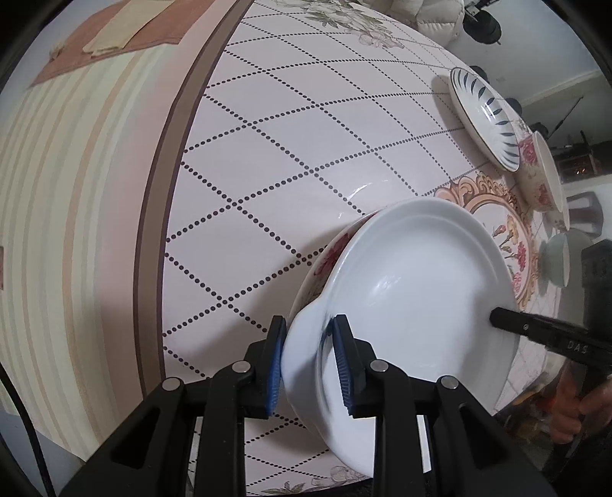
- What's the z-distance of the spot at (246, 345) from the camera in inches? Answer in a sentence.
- Relative to the camera, the spot at (246, 345) sits at a depth of 6.1 inches.
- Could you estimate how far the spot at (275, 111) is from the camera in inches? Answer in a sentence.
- From where the picture was taken, the spot at (275, 111) is about 6.5 inches away.
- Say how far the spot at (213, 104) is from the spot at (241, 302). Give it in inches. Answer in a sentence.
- The distance separating the spot at (213, 104) and the spot at (241, 302) is roughly 6.3 inches.
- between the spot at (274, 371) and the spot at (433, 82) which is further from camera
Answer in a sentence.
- Comparing how far the spot at (274, 371) and the spot at (433, 82) are from the camera, the farther is the spot at (433, 82).
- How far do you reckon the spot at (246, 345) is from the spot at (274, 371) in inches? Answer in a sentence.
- Taking depth into account, the spot at (246, 345) and the spot at (274, 371) are 3.2 inches apart.
